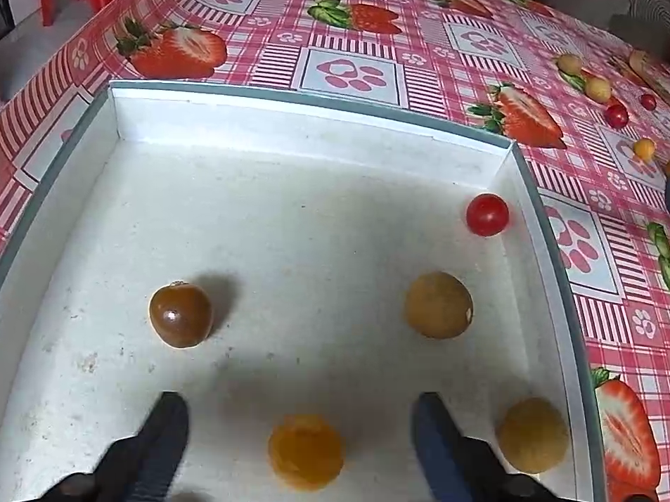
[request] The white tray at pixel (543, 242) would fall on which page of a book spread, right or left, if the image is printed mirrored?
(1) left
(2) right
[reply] (1)
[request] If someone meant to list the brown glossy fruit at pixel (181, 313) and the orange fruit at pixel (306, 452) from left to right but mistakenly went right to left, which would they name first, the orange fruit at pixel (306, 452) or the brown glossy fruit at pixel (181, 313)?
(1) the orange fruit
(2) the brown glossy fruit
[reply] (1)
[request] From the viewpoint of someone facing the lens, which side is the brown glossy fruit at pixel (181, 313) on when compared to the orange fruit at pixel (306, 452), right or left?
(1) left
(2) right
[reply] (2)
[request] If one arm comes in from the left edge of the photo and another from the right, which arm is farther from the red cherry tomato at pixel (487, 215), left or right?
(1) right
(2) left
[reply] (2)
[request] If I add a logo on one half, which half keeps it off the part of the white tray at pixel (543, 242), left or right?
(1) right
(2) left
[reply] (2)
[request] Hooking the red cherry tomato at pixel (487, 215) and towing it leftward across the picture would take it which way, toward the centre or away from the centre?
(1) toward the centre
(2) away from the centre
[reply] (1)
